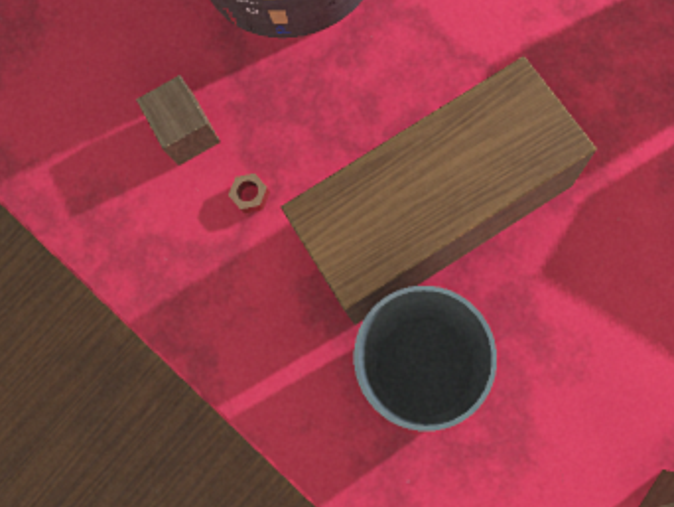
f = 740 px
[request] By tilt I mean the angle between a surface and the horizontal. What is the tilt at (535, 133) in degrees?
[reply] 0°
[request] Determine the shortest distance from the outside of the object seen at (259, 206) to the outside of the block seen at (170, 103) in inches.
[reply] 1.1 inches
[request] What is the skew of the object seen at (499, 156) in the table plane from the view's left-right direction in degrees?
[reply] 32°
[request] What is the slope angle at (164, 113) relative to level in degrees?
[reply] 0°
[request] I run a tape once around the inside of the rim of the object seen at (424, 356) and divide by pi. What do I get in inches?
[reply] 2.2 inches
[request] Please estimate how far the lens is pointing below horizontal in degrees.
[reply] 76°
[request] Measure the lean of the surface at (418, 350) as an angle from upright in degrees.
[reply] 90°
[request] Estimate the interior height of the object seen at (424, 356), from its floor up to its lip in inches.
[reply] 2.9 inches
